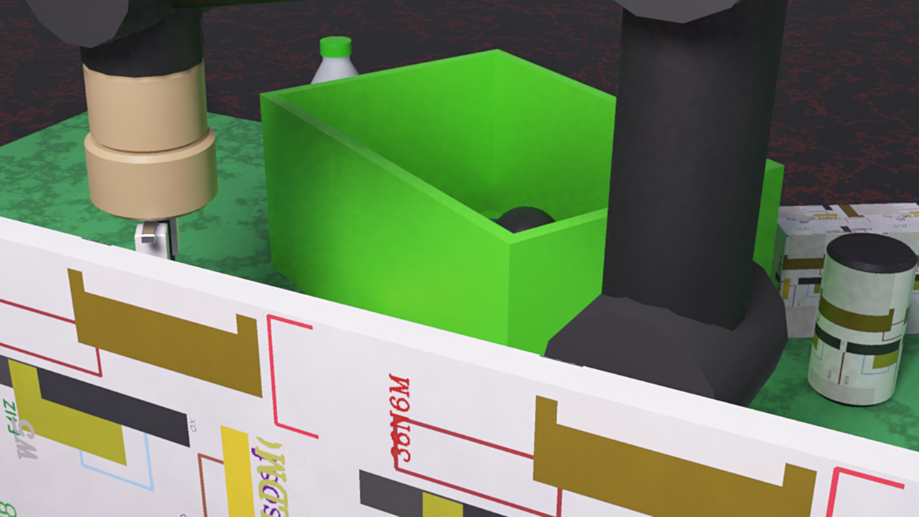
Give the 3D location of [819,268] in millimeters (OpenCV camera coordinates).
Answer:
(298, 9, 1023)

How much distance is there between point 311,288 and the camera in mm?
1110

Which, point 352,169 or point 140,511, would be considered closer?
point 140,511

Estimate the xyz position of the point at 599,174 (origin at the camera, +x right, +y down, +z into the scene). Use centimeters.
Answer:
(12.7, -7.7, 112.5)

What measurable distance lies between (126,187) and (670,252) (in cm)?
36.7

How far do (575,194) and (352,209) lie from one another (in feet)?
0.83

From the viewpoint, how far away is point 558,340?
631mm

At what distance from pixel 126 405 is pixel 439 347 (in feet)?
0.66

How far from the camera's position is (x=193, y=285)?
597 millimetres

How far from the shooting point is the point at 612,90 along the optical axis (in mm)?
3673

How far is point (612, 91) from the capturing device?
12.032 feet

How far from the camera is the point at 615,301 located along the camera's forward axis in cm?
62.1

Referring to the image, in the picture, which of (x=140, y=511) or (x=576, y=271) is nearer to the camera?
(x=140, y=511)

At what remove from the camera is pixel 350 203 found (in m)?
1.00

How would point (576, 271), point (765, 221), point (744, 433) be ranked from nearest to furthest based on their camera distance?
1. point (744, 433)
2. point (576, 271)
3. point (765, 221)

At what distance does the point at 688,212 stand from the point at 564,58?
3.45 metres

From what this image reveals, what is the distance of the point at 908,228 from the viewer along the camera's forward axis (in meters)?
1.02

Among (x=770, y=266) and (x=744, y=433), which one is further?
(x=770, y=266)

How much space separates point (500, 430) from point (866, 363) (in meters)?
0.49

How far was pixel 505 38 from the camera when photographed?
13.729 feet

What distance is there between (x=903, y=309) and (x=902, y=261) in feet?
0.13

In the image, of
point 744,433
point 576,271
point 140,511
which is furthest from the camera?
point 576,271

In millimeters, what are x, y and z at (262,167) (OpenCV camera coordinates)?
(-224, -103, 1403)
